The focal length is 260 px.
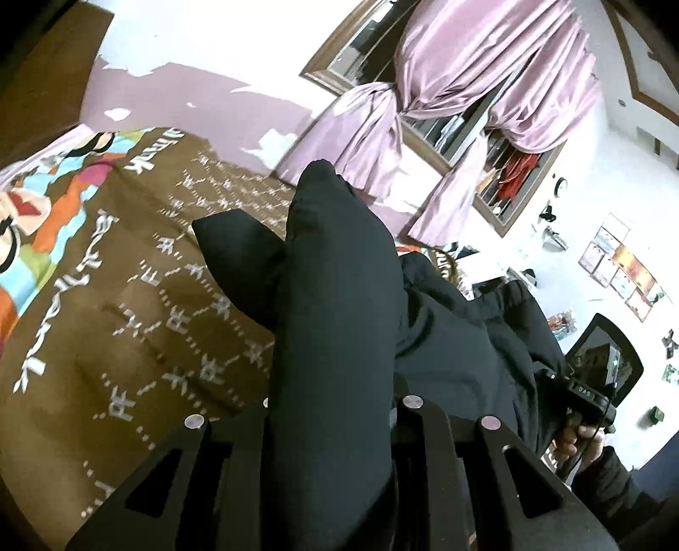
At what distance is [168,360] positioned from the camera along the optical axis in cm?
21.8

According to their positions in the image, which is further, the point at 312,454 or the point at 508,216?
the point at 508,216

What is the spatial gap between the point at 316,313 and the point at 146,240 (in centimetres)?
37.7

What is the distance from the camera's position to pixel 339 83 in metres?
0.793

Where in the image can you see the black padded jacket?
(340, 322)

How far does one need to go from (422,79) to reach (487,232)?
1176 millimetres

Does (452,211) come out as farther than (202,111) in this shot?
Yes

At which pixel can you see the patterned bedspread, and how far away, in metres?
(127, 322), 0.213 metres

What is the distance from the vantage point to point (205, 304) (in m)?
0.299

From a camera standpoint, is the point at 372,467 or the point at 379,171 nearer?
the point at 372,467

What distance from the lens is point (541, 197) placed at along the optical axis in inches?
62.47

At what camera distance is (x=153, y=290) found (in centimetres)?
26.1

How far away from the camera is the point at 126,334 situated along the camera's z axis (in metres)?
0.205

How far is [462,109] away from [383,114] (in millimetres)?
430

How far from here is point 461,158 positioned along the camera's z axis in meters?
1.167

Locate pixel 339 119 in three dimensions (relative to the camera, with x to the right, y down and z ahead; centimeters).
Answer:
(-0.7, -63.6, 85.1)

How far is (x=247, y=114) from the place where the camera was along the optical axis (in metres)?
0.774

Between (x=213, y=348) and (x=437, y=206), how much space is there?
129.0cm

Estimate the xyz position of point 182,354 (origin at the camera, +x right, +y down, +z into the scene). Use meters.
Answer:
(-0.168, 0.073, 0.232)
